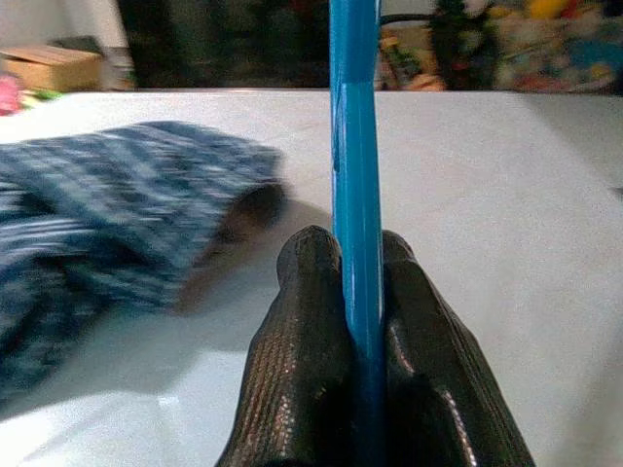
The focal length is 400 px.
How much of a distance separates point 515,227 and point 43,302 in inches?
12.30

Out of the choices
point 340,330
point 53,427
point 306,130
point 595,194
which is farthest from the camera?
point 306,130

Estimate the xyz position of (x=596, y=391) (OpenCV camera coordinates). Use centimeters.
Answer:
(13.5, 7.5, 18.6)

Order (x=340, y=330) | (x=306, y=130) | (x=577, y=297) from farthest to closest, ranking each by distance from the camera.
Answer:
1. (x=306, y=130)
2. (x=577, y=297)
3. (x=340, y=330)

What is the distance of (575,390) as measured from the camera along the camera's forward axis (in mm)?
186

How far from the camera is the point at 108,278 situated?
211mm

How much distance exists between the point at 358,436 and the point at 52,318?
19.8cm

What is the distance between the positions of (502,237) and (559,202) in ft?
0.285

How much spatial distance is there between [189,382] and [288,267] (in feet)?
0.476

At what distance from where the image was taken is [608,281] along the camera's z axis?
0.250 meters

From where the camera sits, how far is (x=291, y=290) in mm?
68

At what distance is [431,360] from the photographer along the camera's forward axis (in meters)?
0.058

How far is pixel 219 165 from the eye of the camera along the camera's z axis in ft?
0.774

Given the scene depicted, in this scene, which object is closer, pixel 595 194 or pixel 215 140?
pixel 215 140

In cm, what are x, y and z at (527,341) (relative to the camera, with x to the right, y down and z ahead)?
(11.6, 5.8, 21.0)

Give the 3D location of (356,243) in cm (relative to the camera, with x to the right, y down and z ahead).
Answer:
(0.8, 0.2, 6.7)

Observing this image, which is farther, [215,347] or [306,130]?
[306,130]

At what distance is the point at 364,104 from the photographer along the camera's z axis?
75mm

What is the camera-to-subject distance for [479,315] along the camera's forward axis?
226 millimetres

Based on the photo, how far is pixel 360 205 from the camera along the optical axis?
0.227ft

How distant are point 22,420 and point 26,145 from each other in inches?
6.88

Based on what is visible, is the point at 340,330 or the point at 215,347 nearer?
the point at 340,330
